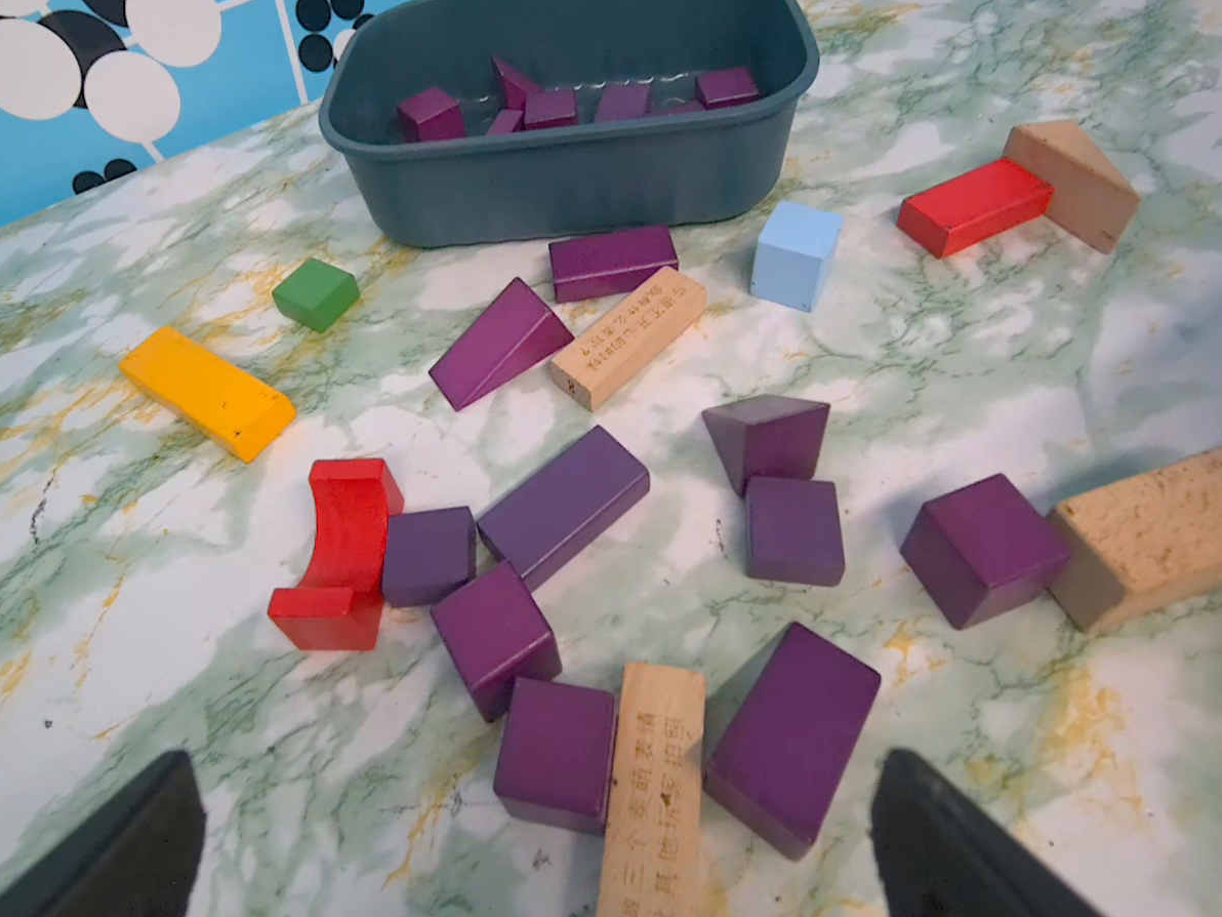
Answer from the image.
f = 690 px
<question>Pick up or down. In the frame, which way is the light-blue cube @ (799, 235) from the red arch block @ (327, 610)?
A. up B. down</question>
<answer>A</answer>
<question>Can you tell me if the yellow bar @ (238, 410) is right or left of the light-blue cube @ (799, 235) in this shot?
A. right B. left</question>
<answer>B</answer>
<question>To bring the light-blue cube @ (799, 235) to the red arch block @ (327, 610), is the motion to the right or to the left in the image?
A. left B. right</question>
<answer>A</answer>
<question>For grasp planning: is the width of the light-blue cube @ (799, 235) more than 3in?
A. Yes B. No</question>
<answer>B</answer>
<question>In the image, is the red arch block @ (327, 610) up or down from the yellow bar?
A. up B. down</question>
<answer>B</answer>
